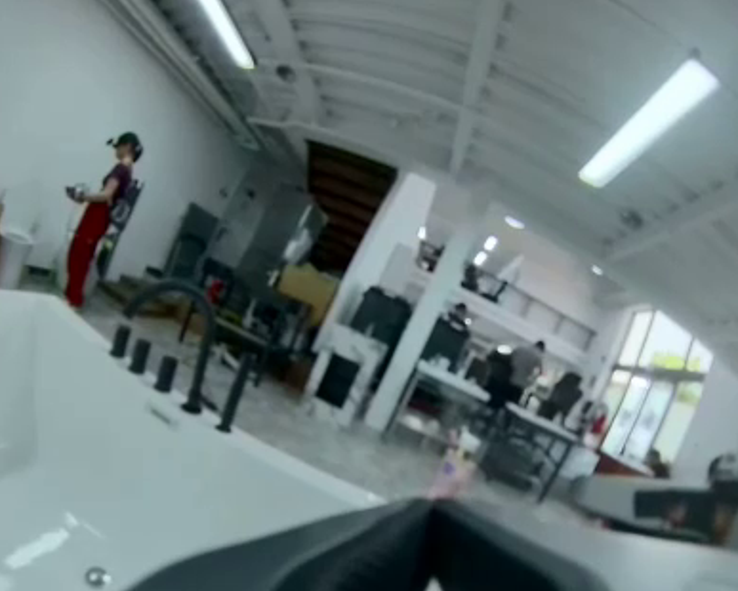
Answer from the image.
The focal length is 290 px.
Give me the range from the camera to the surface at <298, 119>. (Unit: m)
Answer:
3.36 m.
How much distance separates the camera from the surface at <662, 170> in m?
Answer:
1.44 m.
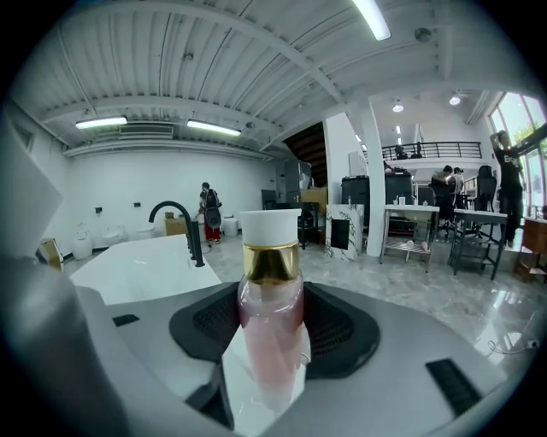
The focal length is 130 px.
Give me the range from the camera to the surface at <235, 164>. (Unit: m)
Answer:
3.95 m.
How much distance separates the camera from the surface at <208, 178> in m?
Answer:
3.48 m.
